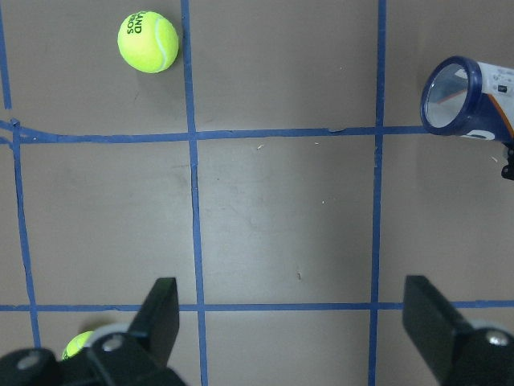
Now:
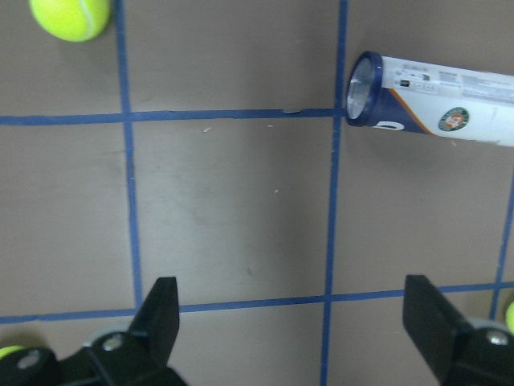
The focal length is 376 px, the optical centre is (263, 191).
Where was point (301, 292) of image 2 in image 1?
[348, 298]
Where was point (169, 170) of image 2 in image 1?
[227, 182]
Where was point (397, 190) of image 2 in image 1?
[443, 202]
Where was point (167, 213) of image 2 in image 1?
[225, 220]
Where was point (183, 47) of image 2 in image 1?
[241, 74]
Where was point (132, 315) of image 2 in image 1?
[193, 311]
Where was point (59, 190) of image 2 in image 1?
[135, 199]
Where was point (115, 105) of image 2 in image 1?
[182, 126]
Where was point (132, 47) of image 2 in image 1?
[197, 76]
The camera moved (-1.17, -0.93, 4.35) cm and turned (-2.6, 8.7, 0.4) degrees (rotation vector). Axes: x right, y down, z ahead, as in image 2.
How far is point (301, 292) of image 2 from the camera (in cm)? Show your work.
Match in image 1: (348, 298)
Lens distortion: small
Corrected for the turn = (348, 298) rotated by (2.6, -8.7, -0.4) degrees = (290, 277)
Parallax in y = 277 - 292 = -15 px
Pixels from centre = 277 - 191 = 86 px
Depth = (focal length * move down - pixels from centre * move ahead) / parallax = (376 * (-0.93) - 86 * 4.35) / (-15) = (-349.68 - 374.1) / (-15) = -723.78 / (-15) = 48.3 cm
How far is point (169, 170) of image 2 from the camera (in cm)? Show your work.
Match in image 1: (227, 182)
Lens distortion: small
Corrected for the turn = (227, 182) rotated by (2.6, -8.7, -0.4) degrees = (168, 165)
Parallax in y = 165 - 170 = -5 px, too small to triangulate
Depth by eye: about 43.4 cm
